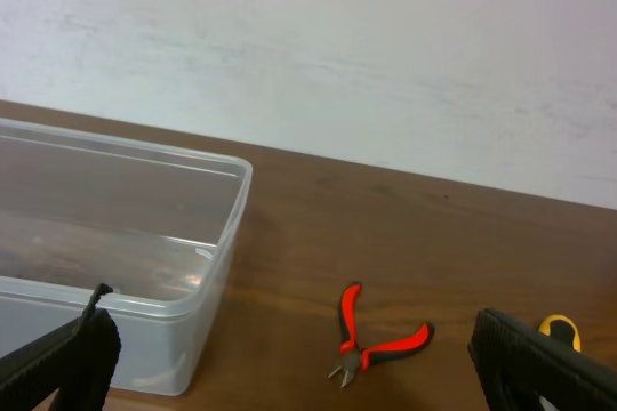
| fingertips → the container seen at column 70, row 210 | 35.7 centimetres |
| fingertip offset to the pliers seen at column 359, row 359 | 5.3 centimetres right; 16.1 centimetres down; 14.3 centimetres forward |
